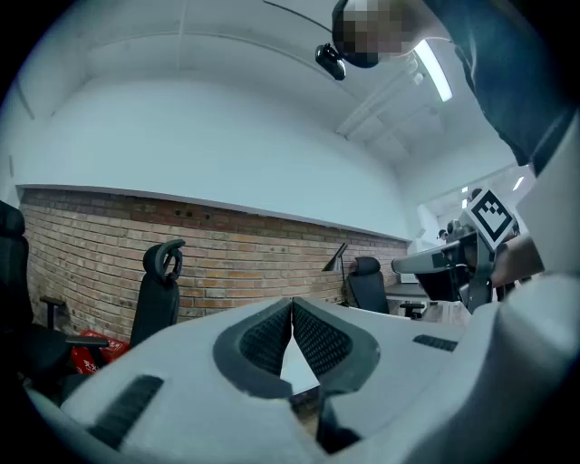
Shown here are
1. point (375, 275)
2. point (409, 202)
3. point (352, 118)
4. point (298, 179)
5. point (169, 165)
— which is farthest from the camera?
point (409, 202)

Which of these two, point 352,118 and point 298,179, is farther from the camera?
point 352,118

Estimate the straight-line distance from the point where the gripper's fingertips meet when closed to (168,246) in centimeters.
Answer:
48.4

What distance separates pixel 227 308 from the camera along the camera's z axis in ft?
2.413

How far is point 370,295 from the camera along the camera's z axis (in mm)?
1081

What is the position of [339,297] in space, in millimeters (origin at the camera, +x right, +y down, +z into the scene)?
(441, 588, 1122)

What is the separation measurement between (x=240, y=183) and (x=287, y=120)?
3.199 ft

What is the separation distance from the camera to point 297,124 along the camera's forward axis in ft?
4.026

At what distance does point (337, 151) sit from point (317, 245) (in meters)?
1.138

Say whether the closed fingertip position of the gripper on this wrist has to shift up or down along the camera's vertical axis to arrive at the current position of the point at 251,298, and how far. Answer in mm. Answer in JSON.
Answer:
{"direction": "down", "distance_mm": 375}

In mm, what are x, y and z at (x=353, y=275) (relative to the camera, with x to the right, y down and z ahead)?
(576, 395, 1143)

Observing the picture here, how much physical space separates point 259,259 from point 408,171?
310.9 cm

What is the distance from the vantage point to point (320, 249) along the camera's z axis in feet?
3.770

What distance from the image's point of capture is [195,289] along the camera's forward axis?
681mm

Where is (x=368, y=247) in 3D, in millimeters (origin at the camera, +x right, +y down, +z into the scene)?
(919, 181, 1475)

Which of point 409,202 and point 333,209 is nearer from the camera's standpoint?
point 333,209

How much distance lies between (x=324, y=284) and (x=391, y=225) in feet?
4.252

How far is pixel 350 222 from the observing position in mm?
1195

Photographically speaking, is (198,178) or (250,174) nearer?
(198,178)

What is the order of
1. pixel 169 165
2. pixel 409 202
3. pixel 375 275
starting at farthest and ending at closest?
pixel 409 202 > pixel 375 275 > pixel 169 165

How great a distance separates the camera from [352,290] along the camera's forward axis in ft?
3.483

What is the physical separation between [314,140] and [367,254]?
1.397 meters

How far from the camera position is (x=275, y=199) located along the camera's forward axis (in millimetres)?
903

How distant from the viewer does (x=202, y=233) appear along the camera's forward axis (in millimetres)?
778

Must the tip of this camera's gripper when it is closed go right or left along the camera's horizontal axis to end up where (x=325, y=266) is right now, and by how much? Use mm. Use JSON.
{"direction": "right", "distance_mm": 266}

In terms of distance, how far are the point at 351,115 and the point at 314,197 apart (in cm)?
145.3

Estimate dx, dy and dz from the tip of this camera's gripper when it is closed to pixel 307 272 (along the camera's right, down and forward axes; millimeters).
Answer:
(128, 260, 933)
